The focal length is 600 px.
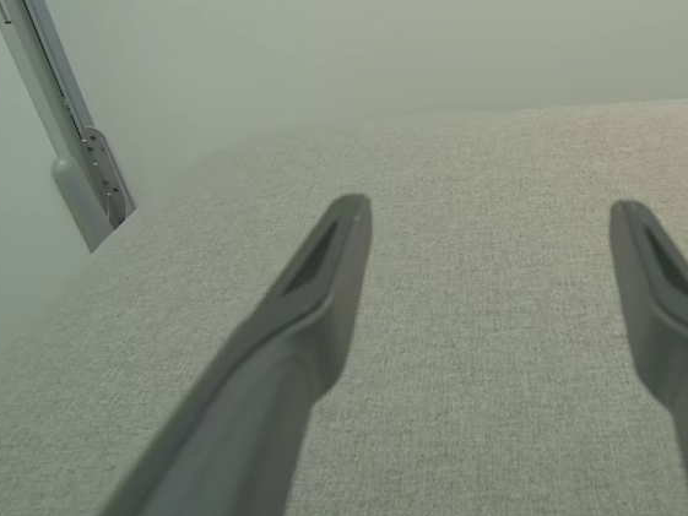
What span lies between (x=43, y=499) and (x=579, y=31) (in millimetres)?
774

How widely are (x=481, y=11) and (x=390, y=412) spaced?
2.218 feet

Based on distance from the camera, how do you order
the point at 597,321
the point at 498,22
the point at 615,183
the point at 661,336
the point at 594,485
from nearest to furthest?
the point at 661,336
the point at 594,485
the point at 597,321
the point at 615,183
the point at 498,22

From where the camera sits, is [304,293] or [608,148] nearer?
[304,293]

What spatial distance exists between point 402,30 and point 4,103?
20.29 inches

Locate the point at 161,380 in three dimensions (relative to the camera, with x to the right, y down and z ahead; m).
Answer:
(-0.085, 0.058, 0.319)

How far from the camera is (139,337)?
352mm

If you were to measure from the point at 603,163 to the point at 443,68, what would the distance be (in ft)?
1.670

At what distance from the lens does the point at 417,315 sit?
30.5 cm

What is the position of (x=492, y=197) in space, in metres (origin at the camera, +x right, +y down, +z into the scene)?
(0.095, -0.038, 0.375)

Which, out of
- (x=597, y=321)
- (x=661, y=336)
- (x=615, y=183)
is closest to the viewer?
(x=661, y=336)

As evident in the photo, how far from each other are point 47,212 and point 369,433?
76.0 centimetres

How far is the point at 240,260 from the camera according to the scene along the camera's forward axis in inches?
15.20

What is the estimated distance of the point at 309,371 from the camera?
0.084m

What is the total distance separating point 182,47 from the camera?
914 millimetres

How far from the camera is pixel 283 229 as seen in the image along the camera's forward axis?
15.85 inches

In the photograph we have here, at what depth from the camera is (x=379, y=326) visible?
30.7cm

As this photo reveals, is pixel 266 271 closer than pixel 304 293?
No

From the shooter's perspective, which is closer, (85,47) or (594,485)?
(594,485)

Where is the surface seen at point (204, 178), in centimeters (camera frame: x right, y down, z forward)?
(-11.0, -6.6, 51.3)

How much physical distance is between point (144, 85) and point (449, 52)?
0.470 m

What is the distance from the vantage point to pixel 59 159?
91.1 cm

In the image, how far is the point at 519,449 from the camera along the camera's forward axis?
23.6 centimetres
